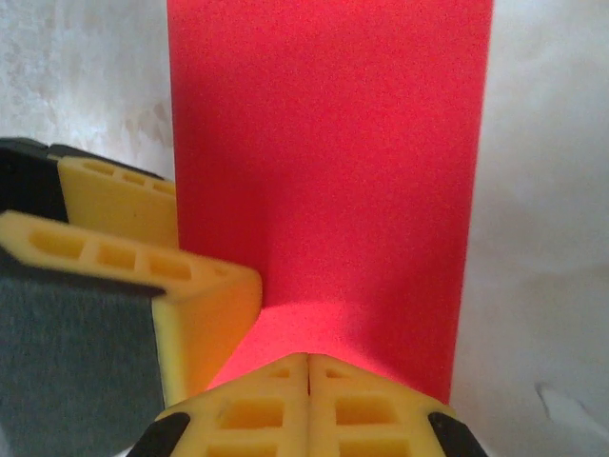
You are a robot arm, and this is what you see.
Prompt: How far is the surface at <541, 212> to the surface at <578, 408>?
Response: 38 mm.

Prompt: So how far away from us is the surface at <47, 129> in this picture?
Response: 315 mm.

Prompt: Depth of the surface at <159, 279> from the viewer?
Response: 82 mm.

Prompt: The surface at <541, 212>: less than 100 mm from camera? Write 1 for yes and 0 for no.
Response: 1

